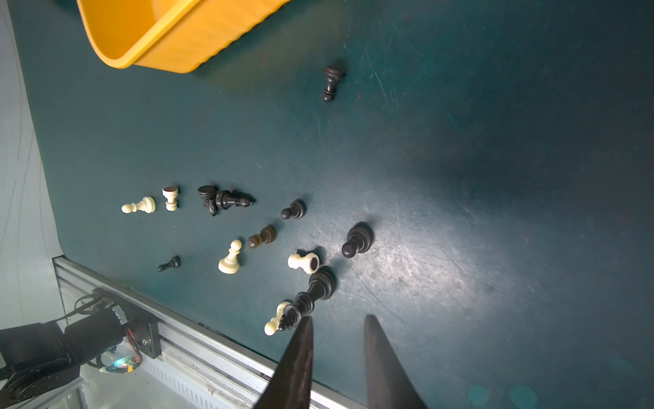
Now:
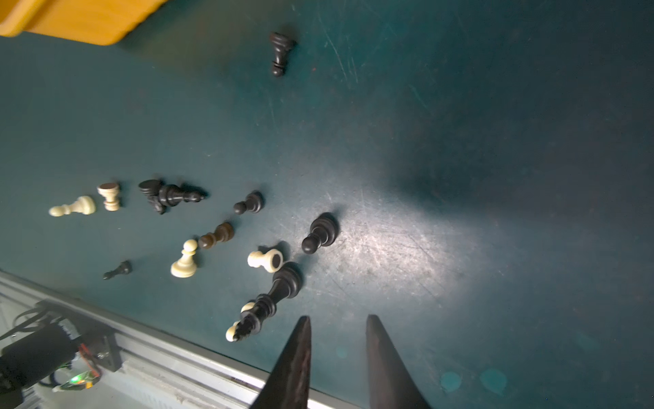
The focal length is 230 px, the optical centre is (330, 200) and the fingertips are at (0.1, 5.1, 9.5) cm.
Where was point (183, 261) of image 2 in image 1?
[229, 259]
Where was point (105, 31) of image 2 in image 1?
[187, 62]
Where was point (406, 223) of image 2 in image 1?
[438, 236]
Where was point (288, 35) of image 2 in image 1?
[339, 69]
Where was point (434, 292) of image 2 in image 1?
[464, 304]
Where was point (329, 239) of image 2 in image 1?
[365, 246]
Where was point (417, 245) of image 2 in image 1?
[448, 257]
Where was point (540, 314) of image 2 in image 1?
[572, 333]
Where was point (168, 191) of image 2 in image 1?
[223, 195]
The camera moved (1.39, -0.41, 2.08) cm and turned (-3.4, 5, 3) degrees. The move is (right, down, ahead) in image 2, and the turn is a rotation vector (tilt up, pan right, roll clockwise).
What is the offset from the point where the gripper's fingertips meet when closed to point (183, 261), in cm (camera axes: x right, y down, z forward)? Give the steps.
Same point in image 1: (229, 259)
Lens distortion: small
With the camera's turn undone = (229, 259) rotated by (3.4, -5, -3) degrees = (209, 253)
Parallax in x = 209 - 183 = 26 px
Pixels from centre = 209 - 330 = -121 px
Depth = (focal length * move right - pixels from centre * move ahead) / parallax = (230 * 1.39 - (-121) * 2.08) / 26 = (319.7 - (-251.68)) / 26 = 571.38 / 26 = 22.0 cm
Right of the camera ≈ -14.2 cm
Down from the camera ≈ 5.5 cm
From the fingertips = (right, down, depth) - fingertips = (-14.2, 5.5, 22.0) - (0.1, 5.1, 9.5) = (-14.3, 0.4, 12.5) cm
Would the fingertips close on that exact spot? no
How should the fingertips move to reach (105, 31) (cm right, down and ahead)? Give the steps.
Same point in image 1: (187, 62)
Lens distortion: small
With the camera's turn undone = (187, 62) rotated by (3.4, -5, -3) degrees = (143, 42)
Parallax in x = 143 - 105 = 38 px
Pixels from centre = 143 - 330 = -187 px
Depth = (focal length * move right - pixels from centre * move ahead) / parallax = (230 * 1.39 - (-187) * 2.08) / 38 = (319.7 - (-388.96)) / 38 = 708.66 / 38 = 18.6 cm
Right of the camera ≈ -18.4 cm
Down from the camera ≈ -12.8 cm
From the fingertips = (right, down, depth) - fingertips = (-18.4, -12.8, 18.6) - (0.1, 5.1, 9.5) = (-18.5, -17.9, 9.1) cm
Would the fingertips close on that exact spot? no
